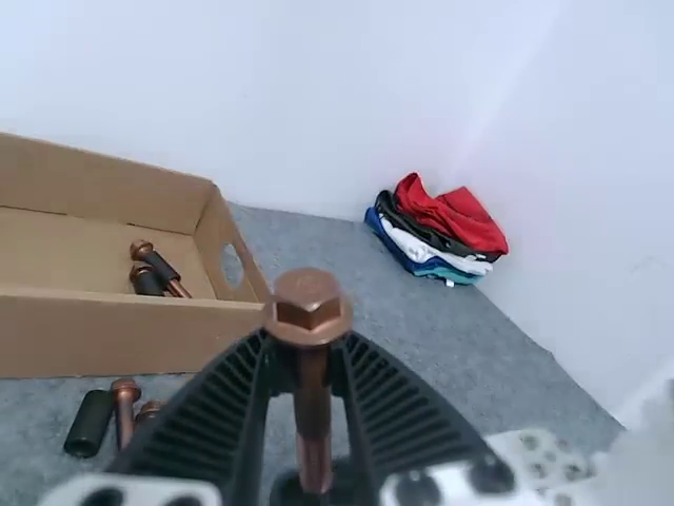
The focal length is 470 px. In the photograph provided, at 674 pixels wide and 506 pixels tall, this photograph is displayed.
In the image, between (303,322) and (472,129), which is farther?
(472,129)

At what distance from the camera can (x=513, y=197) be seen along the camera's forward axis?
0.731 m

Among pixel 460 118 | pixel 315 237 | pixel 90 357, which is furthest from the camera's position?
pixel 460 118

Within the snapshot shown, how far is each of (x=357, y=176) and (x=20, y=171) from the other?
1.410 feet

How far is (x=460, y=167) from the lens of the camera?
2.641ft

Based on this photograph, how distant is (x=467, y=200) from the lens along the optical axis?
2.548 ft

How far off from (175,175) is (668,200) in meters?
0.567

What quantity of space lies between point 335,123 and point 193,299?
380mm

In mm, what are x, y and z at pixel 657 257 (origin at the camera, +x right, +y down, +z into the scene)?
(395, 6, 584)

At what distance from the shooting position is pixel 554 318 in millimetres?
679

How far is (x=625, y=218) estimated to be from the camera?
61.3cm

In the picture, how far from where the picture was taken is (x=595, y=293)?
2.093 ft

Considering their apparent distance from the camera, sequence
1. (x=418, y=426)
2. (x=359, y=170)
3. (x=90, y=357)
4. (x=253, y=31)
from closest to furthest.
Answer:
(x=418, y=426)
(x=90, y=357)
(x=253, y=31)
(x=359, y=170)

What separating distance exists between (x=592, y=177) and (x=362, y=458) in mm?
671

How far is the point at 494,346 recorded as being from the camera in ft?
2.051

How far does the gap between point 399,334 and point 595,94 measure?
428 millimetres

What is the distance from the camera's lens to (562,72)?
677 millimetres

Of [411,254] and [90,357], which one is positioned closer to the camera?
[90,357]

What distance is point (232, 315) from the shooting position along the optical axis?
12.77 inches

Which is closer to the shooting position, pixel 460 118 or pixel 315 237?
pixel 315 237

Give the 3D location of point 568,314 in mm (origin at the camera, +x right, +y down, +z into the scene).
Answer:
(325, 86, 665)

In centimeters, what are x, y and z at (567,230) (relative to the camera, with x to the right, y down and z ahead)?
(32.5, -3.2, 66.9)

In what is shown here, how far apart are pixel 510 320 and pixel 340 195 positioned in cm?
31.9
